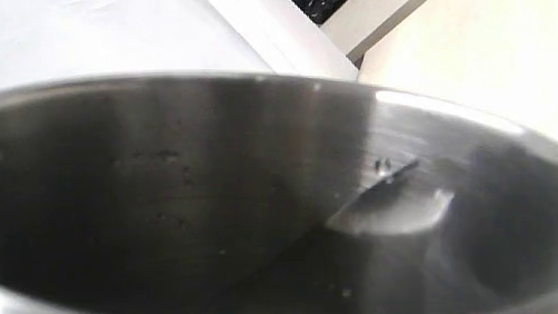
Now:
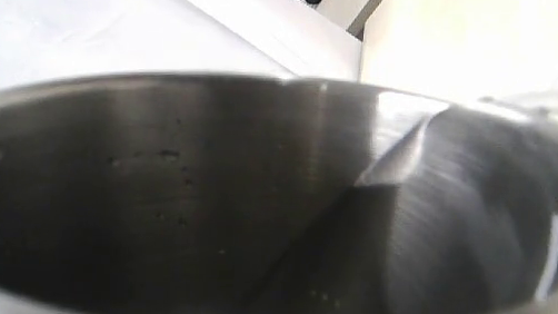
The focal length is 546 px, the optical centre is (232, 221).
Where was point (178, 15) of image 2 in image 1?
[188, 3]
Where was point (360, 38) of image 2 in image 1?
[358, 65]
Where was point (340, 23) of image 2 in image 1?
[341, 48]
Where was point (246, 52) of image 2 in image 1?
[247, 55]
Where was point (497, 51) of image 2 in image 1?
[490, 104]
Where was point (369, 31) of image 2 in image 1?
[369, 61]
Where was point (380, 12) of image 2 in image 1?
[383, 44]
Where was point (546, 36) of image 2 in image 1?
[539, 99]
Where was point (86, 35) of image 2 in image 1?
[93, 2]
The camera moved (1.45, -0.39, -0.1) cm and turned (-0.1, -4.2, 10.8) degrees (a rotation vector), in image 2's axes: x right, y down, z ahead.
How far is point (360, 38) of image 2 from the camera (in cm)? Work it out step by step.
Match in image 1: (358, 65)
Lens distortion: small
Corrected for the turn = (358, 65) rotated by (0.1, 4.2, -10.8) degrees = (368, 36)
Disparity in x = 368 − 360 = 8 px, too small to triangulate
Depth by eye ≈ 98.2 cm
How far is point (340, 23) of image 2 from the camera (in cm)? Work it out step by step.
Match in image 1: (341, 48)
Lens distortion: small
Corrected for the turn = (341, 48) rotated by (0.1, 4.2, -10.8) degrees = (348, 23)
Disparity in x = 348 − 340 = 8 px, too small to triangulate
Depth by eye ≈ 109.1 cm
